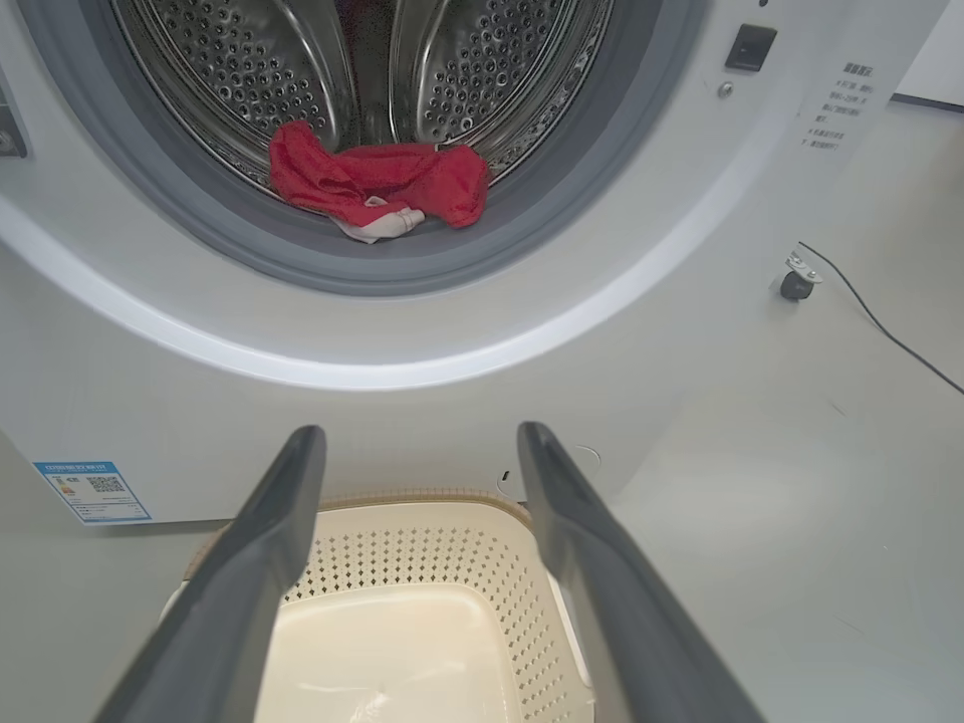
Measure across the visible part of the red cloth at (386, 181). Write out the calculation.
Actual size ≈ 15.1 cm
Endpoints: (270, 163), (485, 198)
Size in pixels = √((485 - 270)² + (198 - 163)²) = 218 px
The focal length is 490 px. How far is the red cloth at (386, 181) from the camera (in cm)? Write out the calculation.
Distance from the camera = focal length · actual size / size in pixels = 490 · 15.1 / 218 = 33.9 cm
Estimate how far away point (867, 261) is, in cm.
105.5
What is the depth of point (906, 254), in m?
1.11
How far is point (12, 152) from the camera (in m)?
0.23
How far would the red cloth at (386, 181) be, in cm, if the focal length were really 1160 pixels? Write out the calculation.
Distance from the camera = focal length · actual size / size in pixels = 1160 · 15.1 / 218 = 80.3 cm
